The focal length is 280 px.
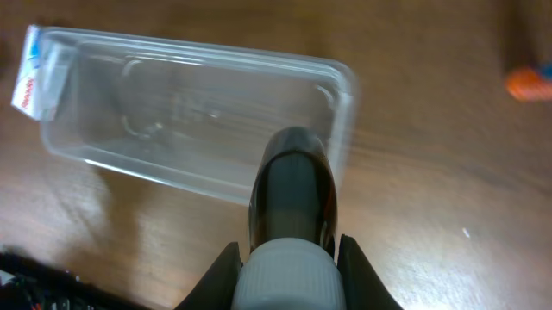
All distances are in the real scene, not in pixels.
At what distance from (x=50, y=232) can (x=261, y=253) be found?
0.562 metres

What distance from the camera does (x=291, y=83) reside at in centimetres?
32.3

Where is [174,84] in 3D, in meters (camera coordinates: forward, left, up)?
(0.362, 0.128, 0.090)

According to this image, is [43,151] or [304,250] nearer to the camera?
[304,250]

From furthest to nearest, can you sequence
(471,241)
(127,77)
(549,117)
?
(127,77) > (471,241) > (549,117)

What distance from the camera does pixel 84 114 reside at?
412 mm

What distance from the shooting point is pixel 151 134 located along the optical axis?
38.5 cm

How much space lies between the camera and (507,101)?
27.2cm

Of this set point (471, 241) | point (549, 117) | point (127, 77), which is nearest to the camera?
point (549, 117)

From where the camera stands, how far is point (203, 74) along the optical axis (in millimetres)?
350

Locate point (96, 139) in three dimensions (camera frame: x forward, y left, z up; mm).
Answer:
(413, 264, 21)

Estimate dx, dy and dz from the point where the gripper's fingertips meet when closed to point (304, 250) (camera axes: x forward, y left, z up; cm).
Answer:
(-2.0, -0.9, 0.9)

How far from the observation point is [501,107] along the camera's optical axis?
27.4 cm

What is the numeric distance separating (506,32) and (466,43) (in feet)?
0.110

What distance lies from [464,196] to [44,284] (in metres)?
0.637

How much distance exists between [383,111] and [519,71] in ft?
0.415

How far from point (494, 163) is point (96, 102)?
19.86 inches

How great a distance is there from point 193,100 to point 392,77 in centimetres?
23.8

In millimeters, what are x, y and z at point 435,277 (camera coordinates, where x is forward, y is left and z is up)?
(318, -186, -142)

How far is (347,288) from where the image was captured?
70 millimetres

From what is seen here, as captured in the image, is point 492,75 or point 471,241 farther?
point 471,241

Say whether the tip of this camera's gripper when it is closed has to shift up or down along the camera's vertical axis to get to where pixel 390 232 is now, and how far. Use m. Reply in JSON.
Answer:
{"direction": "down", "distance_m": 0.057}

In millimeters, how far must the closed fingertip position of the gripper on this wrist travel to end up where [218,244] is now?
316

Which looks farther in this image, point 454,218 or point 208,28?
point 208,28

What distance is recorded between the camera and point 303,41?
12.30 inches

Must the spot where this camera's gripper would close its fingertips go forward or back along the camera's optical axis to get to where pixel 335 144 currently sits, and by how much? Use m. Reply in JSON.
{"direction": "forward", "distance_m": 0.228}

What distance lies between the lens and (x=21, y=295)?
45.9 cm
